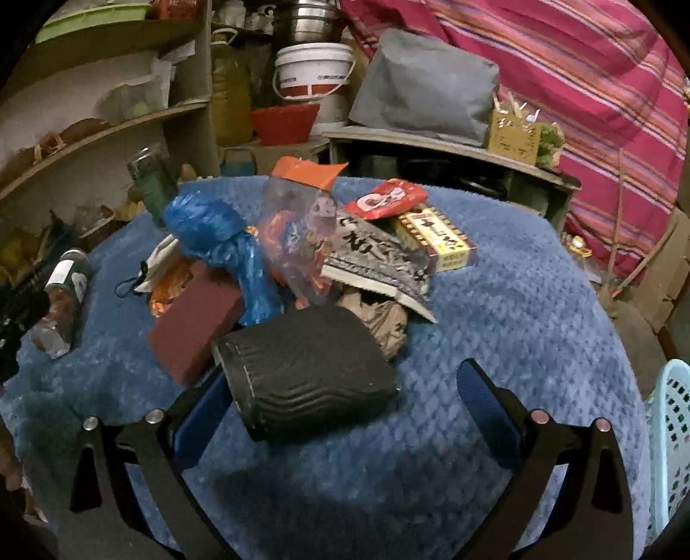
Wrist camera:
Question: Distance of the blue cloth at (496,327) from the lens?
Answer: 7.2 in

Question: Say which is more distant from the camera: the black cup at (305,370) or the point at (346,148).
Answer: the point at (346,148)

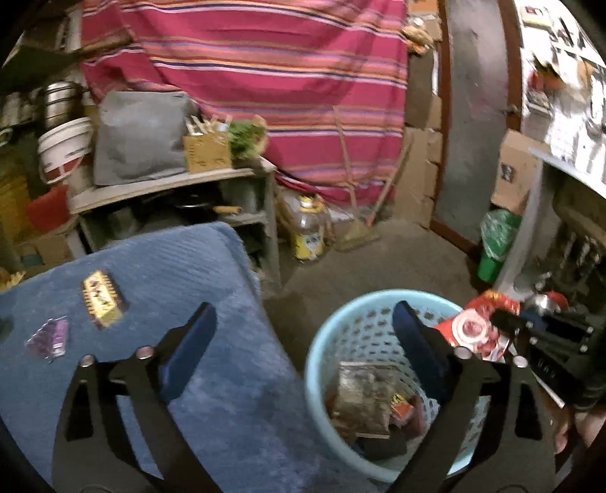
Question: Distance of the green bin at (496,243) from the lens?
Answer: 27.9 in

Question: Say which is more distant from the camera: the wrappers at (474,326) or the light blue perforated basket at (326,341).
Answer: the light blue perforated basket

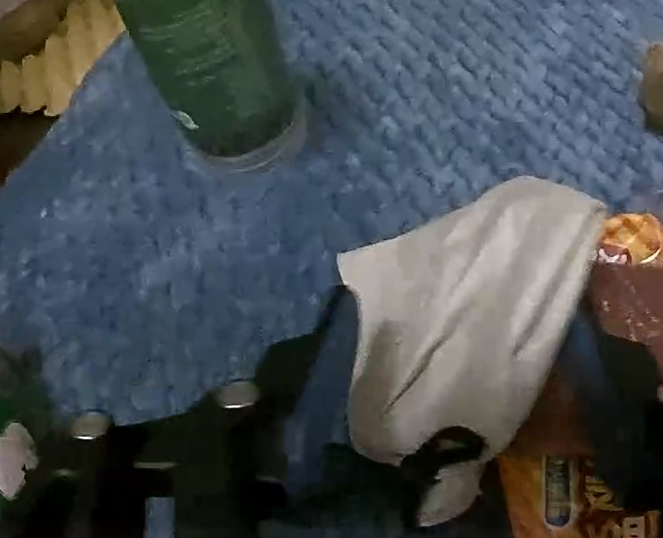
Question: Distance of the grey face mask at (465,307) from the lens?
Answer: 4.5 in

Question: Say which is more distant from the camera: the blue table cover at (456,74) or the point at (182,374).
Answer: the blue table cover at (456,74)

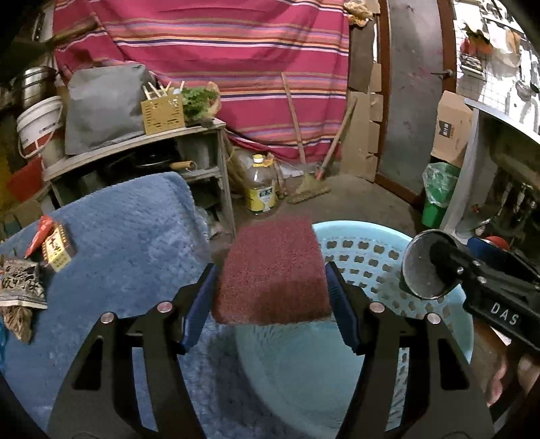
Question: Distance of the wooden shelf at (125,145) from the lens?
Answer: 21.8 in

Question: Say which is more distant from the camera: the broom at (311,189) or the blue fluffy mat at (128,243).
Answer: the broom

